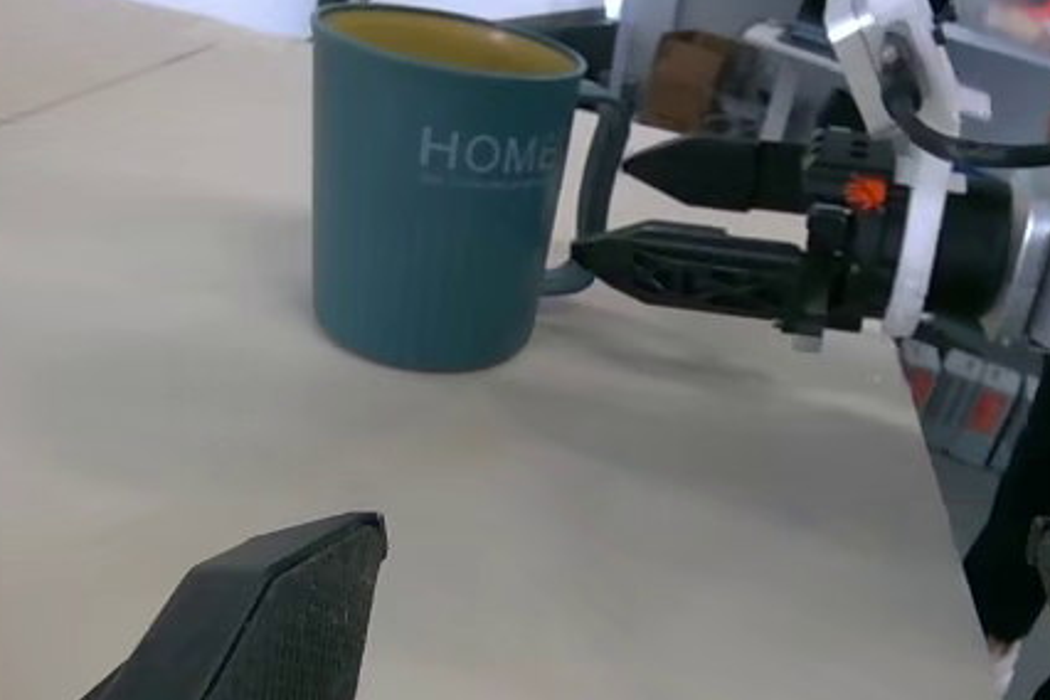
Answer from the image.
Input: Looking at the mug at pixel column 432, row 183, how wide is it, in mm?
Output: About 71 millimeters
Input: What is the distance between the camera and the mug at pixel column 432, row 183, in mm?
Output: About 270 millimeters
